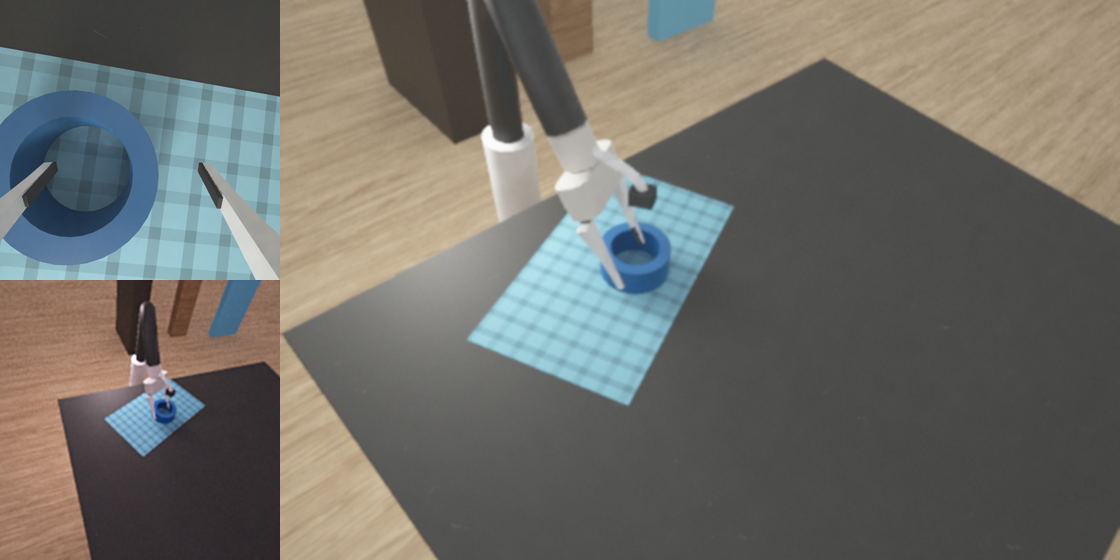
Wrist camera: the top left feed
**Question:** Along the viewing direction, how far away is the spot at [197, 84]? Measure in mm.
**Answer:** Roughly 178mm from the viewpoint.

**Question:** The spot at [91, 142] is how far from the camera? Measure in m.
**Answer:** Around 0.166m.

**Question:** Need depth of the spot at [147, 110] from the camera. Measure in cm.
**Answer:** About 17.2cm from the camera.

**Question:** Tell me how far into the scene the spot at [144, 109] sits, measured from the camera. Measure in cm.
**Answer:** It's 17.2cm away.

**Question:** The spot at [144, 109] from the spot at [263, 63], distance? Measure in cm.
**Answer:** 13.2cm or so.

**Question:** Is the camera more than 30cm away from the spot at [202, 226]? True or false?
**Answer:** false

